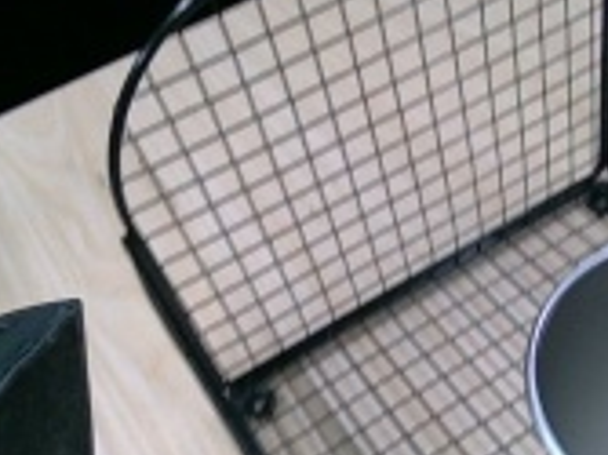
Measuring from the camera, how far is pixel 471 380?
30.4cm

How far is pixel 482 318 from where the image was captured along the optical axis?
32.5 centimetres

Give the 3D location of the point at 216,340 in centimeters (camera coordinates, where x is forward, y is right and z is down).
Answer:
(35.7, -3.8, 5.1)

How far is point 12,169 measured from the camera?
19.34 inches

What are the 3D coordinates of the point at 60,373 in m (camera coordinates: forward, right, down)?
(0.086, -0.026, 0.016)

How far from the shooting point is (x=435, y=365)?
12.32 inches

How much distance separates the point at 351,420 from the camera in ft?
1.00

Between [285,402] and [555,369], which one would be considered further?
[285,402]

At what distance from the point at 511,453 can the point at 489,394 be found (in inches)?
1.02

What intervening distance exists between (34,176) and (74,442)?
415 millimetres

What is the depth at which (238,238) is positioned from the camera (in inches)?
15.72

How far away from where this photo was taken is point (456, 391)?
0.992ft

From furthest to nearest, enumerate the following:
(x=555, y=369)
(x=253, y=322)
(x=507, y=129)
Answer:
(x=507, y=129) > (x=253, y=322) > (x=555, y=369)

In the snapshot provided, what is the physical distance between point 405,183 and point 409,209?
0.02 metres

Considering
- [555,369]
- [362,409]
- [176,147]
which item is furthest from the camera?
[176,147]

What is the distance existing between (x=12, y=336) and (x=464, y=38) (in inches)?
17.06

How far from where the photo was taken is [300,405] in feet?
1.03

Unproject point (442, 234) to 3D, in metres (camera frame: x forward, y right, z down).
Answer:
(0.369, 0.065, 0.004)

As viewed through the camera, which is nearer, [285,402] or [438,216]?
[285,402]

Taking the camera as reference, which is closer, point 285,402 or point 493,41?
point 285,402

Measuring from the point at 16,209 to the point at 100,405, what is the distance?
0.534ft

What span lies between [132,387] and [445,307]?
0.459 feet

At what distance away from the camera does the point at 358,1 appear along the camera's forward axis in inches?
21.31
